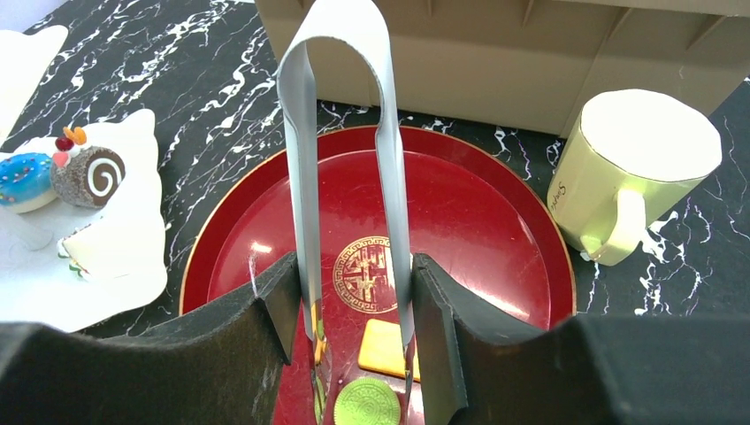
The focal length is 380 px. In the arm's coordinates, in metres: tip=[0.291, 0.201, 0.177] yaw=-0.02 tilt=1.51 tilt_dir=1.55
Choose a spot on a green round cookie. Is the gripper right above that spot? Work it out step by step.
Green round cookie: at (365, 406)
Going straight down, the gripper lands at: (381, 366)
Offset right in the picture ≈ -0.011 m
Offset up in the picture ≈ -0.026 m
Picture right, in the arm's axes = (cos(yaw), sin(yaw)) = (cos(-0.02), sin(-0.02)) = (1.000, -0.020)
Picture up, in the arm's axes = (-sin(yaw), cos(yaw)) = (0.020, 1.000)
Move = offset right × picture right + offset up × picture up = -0.011 × (1.000, -0.020) + (-0.026) × (0.020, 1.000) = (-0.012, -0.026) m
Goal = tip + move = (0.291, 0.201) + (-0.012, -0.026) = (0.279, 0.175) m
Length of the move = √((-0.012)² + (-0.026)²) = 0.029 m
Lined up (within 0.02 m)? 0.029 ≥ 0.02, so no
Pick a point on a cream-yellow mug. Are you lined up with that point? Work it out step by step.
Cream-yellow mug: at (641, 152)
Going straight down, the gripper lands at: (381, 366)
Offset right in the picture ≈ 0.171 m
Offset up in the picture ≈ 0.096 m
Picture right, in the arm's axes = (cos(yaw), sin(yaw)) = (cos(-0.02), sin(-0.02)) = (1.000, -0.020)
Picture up, in the arm's axes = (-sin(yaw), cos(yaw)) = (0.020, 1.000)
Move = offset right × picture right + offset up × picture up = 0.171 × (1.000, -0.020) + 0.096 × (0.020, 1.000) = (0.173, 0.093) m
Goal = tip + move = (0.291, 0.201) + (0.173, 0.093) = (0.464, 0.294) m
Length of the move = √(0.173² + 0.093²) = 0.196 m
Lined up (within 0.02 m)? 0.196 ≥ 0.02, so no
